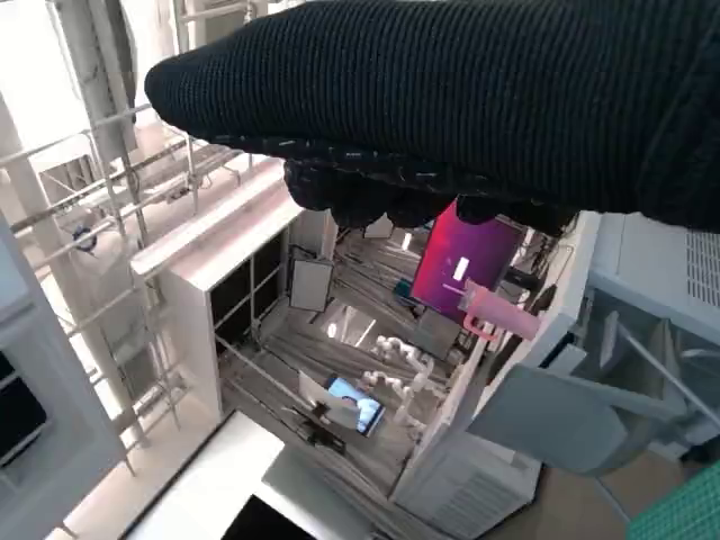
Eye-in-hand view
Taking depth into account, what's the distance between pixel 430,57 and pixel 462,30 (m)? Digits only. 0.006
How far does pixel 430,57 lie from the point of view of this shot (m)? Digits only. 0.065
Please tell me the depth of pixel 462,30 as seen from the camera. [m] Digits only. 0.063
